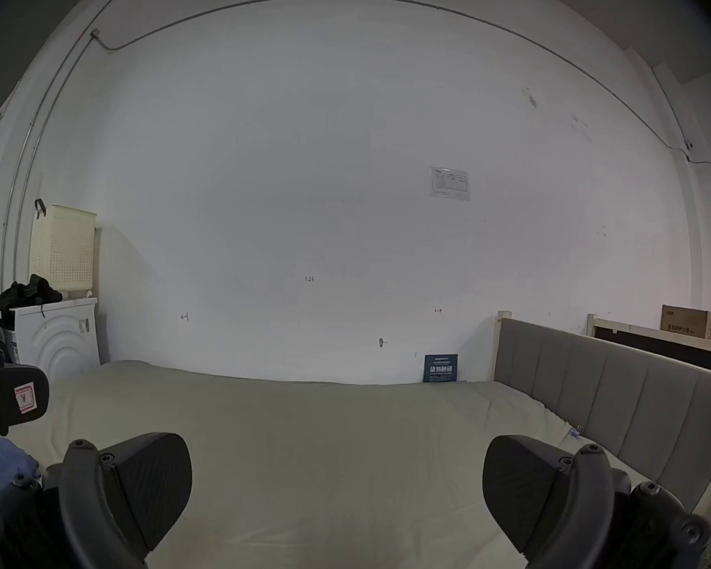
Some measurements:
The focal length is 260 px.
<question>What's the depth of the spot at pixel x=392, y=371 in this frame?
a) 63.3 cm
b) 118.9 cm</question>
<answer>b</answer>
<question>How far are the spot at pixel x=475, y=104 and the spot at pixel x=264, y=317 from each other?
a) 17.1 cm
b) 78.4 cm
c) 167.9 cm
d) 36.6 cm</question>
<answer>c</answer>
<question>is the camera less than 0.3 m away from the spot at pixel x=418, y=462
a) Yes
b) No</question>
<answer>b</answer>
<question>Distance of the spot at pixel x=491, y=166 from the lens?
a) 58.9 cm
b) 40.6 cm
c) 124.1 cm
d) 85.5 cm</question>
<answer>c</answer>
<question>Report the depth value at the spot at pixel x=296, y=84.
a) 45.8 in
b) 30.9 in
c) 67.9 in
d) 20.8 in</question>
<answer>a</answer>
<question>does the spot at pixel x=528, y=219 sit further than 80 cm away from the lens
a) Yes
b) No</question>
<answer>a</answer>
